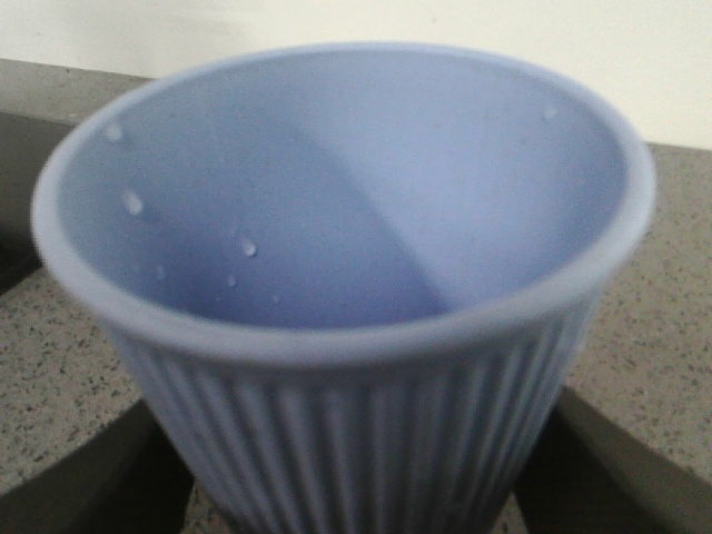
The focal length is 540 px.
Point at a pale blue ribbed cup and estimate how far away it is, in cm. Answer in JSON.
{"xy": [342, 253], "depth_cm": 13.0}
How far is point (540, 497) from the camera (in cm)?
6.8
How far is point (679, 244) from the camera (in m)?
0.25
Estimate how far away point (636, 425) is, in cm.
17.5
